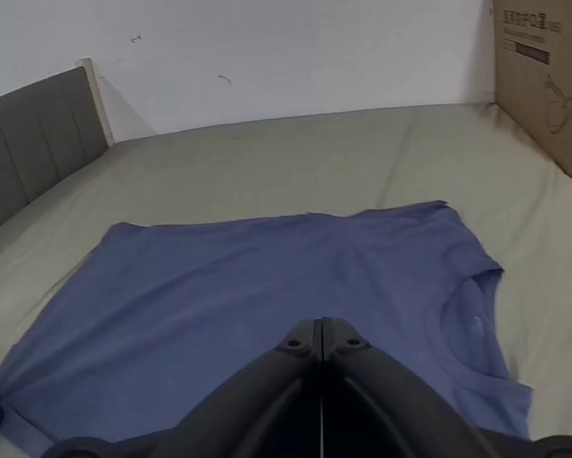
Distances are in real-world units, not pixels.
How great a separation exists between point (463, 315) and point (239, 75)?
1061 millimetres

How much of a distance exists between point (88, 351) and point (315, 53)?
102.6 centimetres

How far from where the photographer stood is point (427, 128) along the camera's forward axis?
0.847 m

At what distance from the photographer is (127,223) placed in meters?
0.691

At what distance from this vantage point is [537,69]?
61.4 centimetres

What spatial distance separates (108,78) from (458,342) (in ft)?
4.813

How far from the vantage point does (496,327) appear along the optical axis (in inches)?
12.88

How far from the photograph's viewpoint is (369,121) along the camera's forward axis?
3.148ft

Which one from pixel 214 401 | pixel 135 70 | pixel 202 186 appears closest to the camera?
pixel 214 401

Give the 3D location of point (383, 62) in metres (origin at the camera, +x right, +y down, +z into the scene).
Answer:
(0.309, -0.530, 0.996)

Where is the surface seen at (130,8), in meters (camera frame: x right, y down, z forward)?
(-0.606, -0.792, 1.046)

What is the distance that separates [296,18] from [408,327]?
999 millimetres

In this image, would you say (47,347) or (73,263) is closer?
(47,347)

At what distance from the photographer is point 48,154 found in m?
1.029

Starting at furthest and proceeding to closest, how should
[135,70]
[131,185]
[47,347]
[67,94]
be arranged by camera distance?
[135,70]
[67,94]
[131,185]
[47,347]

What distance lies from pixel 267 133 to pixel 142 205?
45.1cm

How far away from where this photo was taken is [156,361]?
382mm

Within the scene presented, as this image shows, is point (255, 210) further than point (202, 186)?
No

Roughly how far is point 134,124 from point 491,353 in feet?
4.694

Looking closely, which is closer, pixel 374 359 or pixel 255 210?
pixel 374 359

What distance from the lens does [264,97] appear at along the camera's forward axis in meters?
1.152

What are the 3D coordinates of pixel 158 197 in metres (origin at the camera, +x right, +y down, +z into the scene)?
(-0.296, -0.067, 0.776)

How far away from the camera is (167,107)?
4.095 ft
